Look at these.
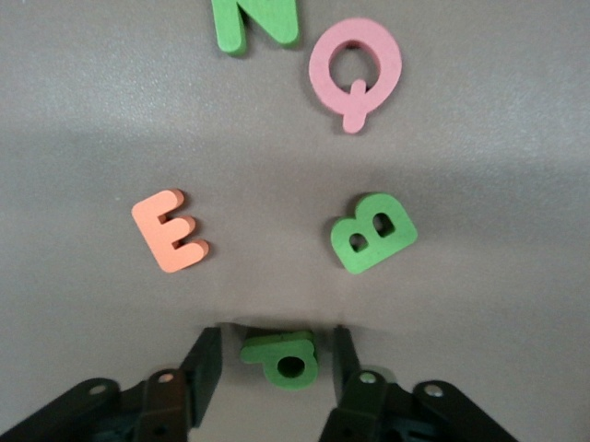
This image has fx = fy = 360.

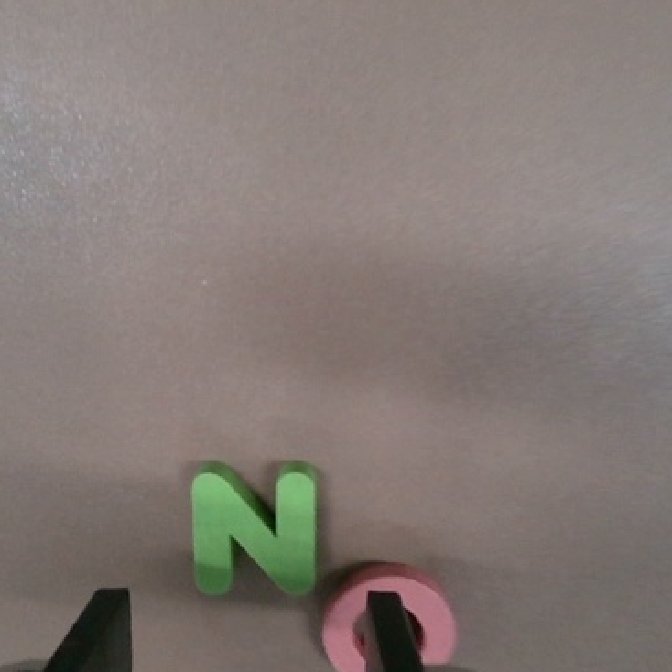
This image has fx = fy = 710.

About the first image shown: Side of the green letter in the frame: right.
